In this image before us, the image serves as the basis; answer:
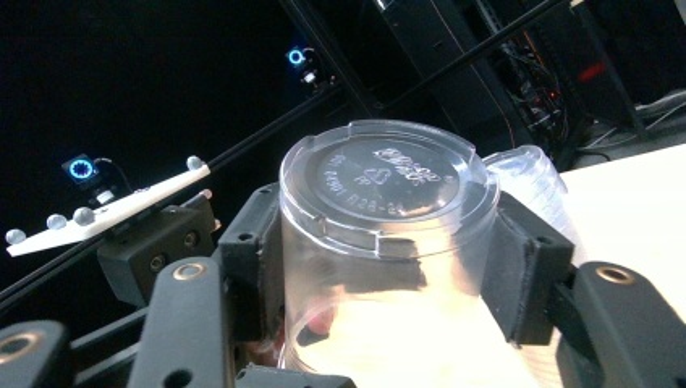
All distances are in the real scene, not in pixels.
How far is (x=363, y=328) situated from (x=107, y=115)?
1.494m

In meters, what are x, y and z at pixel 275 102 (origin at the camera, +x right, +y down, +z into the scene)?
(-0.292, -0.401, 1.547)

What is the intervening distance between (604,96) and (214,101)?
1.871 metres

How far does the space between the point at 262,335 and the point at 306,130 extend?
1.434m

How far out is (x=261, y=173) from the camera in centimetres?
135.4

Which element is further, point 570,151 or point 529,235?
point 570,151

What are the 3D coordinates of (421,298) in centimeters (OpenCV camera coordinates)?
(1.8, 2.3, 7.8)

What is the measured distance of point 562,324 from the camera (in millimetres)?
71

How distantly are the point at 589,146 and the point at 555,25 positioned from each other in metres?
0.645

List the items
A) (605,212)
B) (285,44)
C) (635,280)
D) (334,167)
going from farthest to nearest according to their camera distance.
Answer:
(285,44), (605,212), (334,167), (635,280)

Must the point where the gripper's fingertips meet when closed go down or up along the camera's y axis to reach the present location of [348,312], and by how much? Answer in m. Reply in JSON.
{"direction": "down", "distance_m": 0.021}

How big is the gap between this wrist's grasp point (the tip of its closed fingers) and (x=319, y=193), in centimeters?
3.6

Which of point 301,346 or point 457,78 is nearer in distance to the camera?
point 301,346

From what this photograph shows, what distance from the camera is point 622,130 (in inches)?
69.44

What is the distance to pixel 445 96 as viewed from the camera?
1.687 m

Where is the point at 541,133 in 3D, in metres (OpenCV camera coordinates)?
(1.001, -0.304, 1.762)

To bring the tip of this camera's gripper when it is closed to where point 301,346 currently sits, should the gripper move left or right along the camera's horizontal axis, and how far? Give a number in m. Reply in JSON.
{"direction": "left", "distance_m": 0.019}

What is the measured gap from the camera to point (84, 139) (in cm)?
122.8

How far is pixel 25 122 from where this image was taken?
46.17 inches

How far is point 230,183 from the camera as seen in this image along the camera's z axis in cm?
128.9

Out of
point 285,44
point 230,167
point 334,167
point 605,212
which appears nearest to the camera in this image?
point 334,167

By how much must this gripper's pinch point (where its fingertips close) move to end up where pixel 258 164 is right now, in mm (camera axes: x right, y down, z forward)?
(-332, -120, 1238)

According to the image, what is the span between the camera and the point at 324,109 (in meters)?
1.532

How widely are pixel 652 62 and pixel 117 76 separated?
7.549 ft

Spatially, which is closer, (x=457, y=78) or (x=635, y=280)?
(x=635, y=280)

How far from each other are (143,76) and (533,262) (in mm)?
1566

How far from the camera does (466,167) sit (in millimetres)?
86
